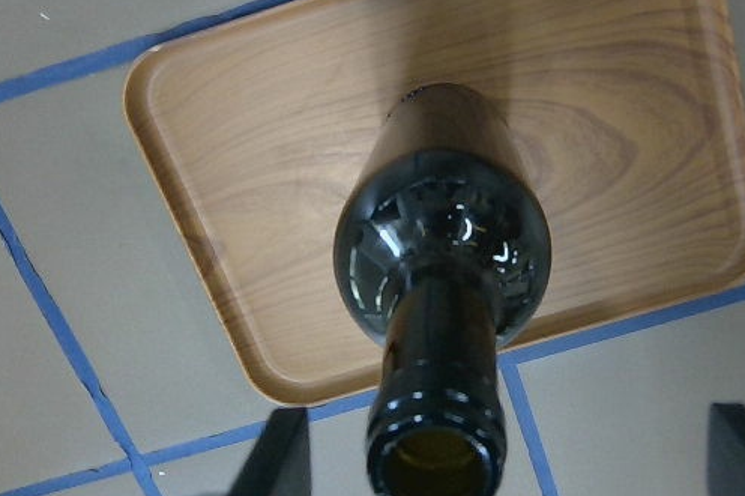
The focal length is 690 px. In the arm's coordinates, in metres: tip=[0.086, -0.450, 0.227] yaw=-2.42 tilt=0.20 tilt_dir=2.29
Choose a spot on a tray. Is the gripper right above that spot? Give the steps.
Tray: pixel (582, 17)
Spot straight below the gripper: (504, 426)
Error right in the picture ≈ 0.056 m
Error up in the picture ≈ 0.074 m
Picture right, in the arm's axes = (cos(yaw), sin(yaw)) = (cos(-2.42), sin(-2.42)) = (-0.751, -0.661)
Picture up, in the arm's axes = (-sin(yaw), cos(yaw)) = (0.661, -0.751)
Move = error right × picture right + error up × picture up = 0.056 × (-0.751, -0.661) + 0.074 × (0.661, -0.751) = (0.007, -0.093) m
New position = tip + move = (0.086, -0.450) + (0.007, -0.093) = (0.093, -0.543) m
Length of the move = √(0.007² + (-0.093)²) = 0.093 m
Lined up (within 0.02 m)? 0.093 ≥ 0.02, so no
